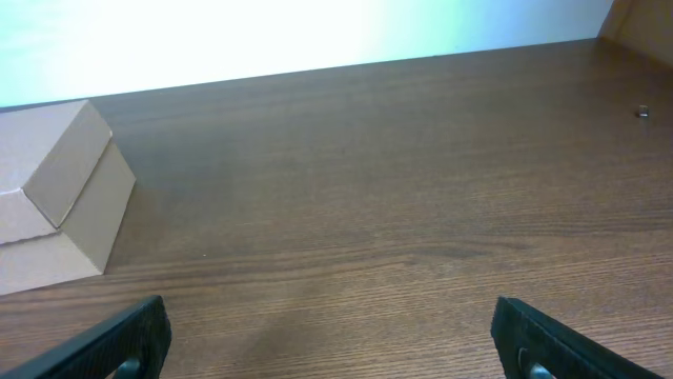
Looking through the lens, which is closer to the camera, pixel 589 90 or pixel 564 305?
pixel 564 305

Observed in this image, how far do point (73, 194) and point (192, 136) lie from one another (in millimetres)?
201

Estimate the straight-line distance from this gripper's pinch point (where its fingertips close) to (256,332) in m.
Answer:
0.17

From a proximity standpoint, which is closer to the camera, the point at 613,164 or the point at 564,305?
the point at 564,305

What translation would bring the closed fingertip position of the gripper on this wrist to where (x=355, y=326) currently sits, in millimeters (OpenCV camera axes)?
(16, 64, 147)

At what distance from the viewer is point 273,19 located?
537mm

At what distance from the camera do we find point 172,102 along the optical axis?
0.54m

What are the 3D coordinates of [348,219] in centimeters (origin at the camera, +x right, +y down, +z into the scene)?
(1.4, 2.9, 32.1)

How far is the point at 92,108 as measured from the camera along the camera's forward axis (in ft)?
1.05

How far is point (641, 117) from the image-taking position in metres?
0.41

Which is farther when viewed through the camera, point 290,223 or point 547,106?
point 547,106

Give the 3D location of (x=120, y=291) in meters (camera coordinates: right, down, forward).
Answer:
(-0.176, 0.085, 0.279)

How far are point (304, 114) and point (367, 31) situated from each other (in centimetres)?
20.3

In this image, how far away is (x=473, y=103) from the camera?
46.8 cm

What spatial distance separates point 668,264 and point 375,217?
0.23 metres

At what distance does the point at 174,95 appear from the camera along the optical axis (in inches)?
22.02

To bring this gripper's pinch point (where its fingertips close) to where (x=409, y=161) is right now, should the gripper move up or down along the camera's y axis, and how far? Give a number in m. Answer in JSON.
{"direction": "up", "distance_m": 0.065}

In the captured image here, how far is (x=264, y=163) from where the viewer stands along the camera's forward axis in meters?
0.40

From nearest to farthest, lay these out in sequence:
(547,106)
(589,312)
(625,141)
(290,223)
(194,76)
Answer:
(589,312), (290,223), (625,141), (547,106), (194,76)

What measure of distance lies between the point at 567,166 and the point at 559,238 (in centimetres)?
10.8

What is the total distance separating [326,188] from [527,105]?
30.4 cm

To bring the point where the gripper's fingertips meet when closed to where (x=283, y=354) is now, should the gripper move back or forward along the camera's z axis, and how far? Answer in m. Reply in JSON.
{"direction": "forward", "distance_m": 0.136}

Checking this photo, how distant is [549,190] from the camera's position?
33.1cm

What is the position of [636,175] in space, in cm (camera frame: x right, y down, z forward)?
(30.3, -1.3, 33.8)

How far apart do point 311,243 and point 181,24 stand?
0.44 m

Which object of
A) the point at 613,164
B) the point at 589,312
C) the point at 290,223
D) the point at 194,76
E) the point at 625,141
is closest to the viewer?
the point at 589,312

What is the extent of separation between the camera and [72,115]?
29.7 centimetres
